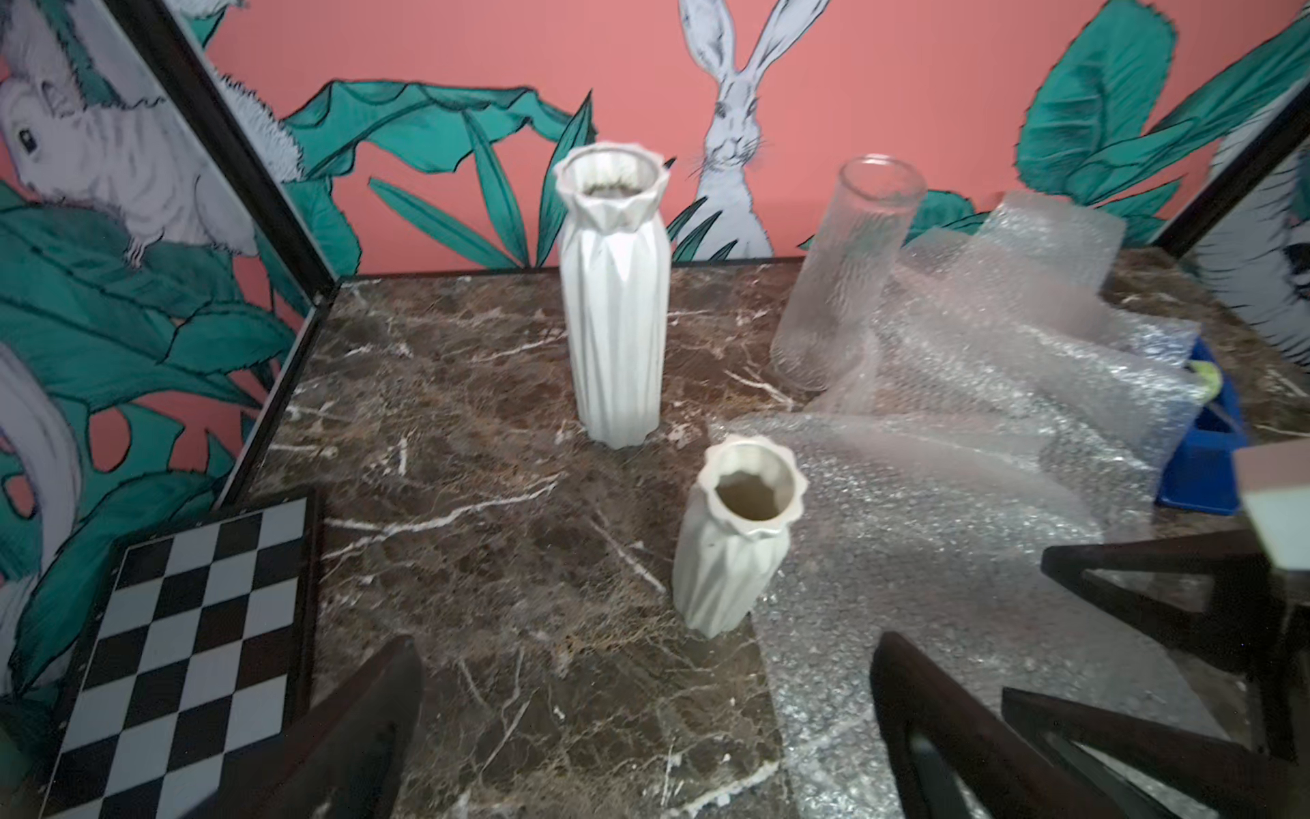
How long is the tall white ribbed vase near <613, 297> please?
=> 23.9 cm
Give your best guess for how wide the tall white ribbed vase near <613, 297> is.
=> 7.4 cm
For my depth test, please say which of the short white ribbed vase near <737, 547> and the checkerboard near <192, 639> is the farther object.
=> The checkerboard
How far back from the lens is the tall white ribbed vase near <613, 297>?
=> 30.4 cm
